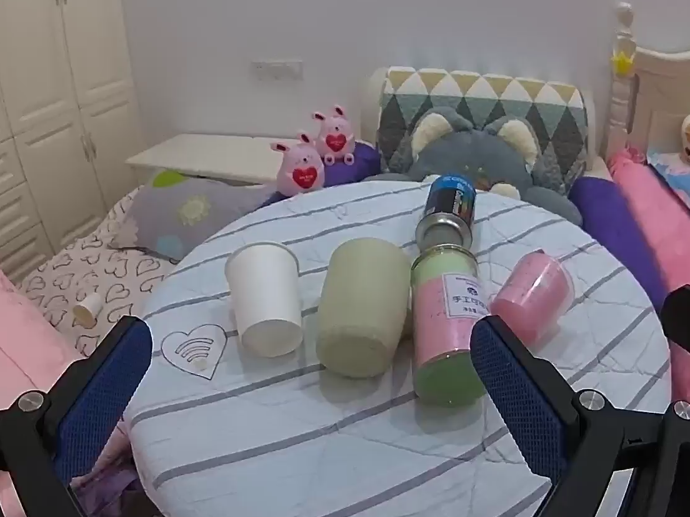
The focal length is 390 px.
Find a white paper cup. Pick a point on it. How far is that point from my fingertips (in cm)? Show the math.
Where the fingertips would meet: at (307, 307), depth ~ 13.1 cm
White paper cup: at (262, 271), depth ~ 33.1 cm
Ahead = object depth - fingertip depth = 33.1 - 13.1 = 20.0 cm
Right of the fingertips ~ -4.0 cm
Down from the fingertips ~ 2.1 cm
Distance = sqrt(ahead**2 + right**2 + down**2) = sqrt(20.0**2 + (-4.0)**2 + 2.1**2) = 20.5 cm
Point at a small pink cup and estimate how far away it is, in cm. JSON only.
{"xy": [537, 294], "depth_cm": 27.4}
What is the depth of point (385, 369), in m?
0.294
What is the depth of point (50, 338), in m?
0.642
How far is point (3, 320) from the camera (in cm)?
63.3
